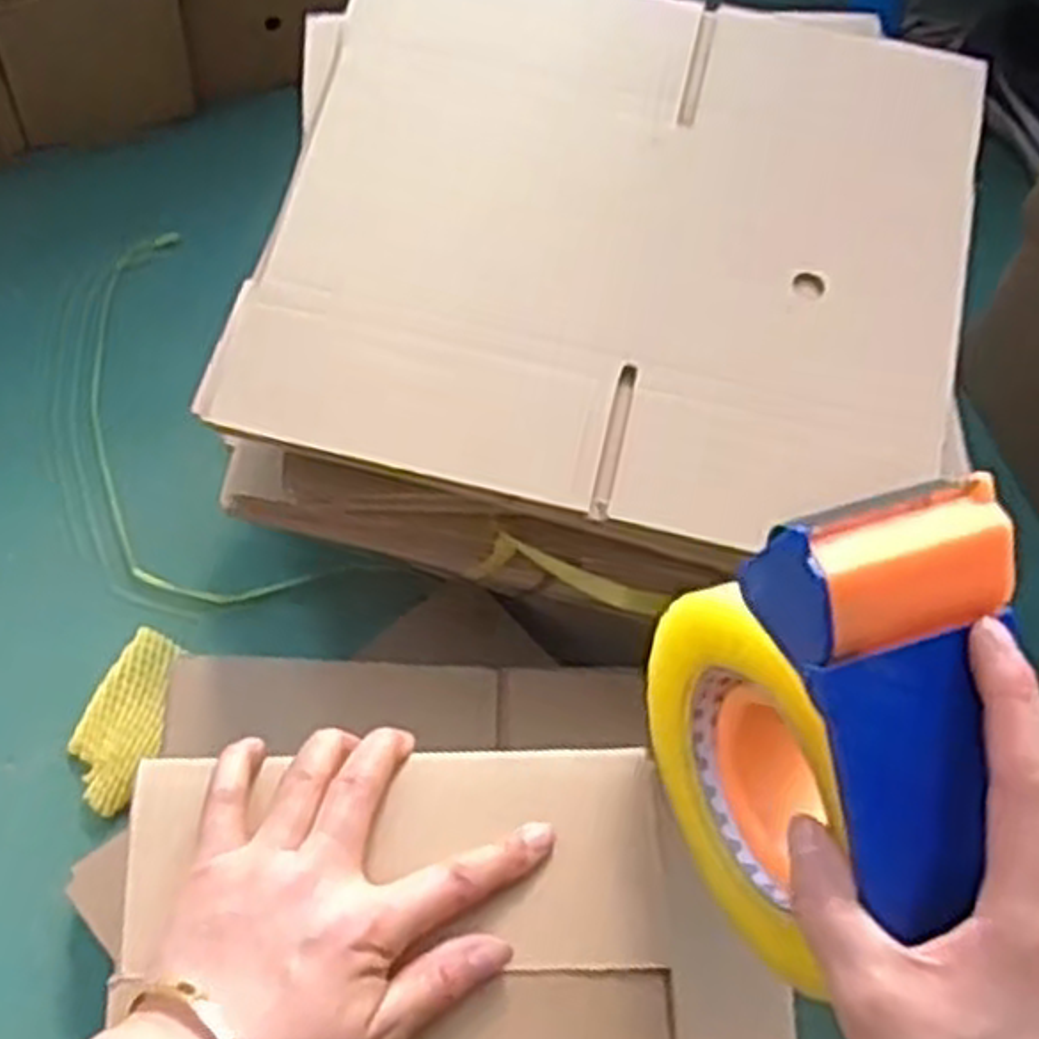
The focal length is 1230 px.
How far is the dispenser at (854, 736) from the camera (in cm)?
37.6
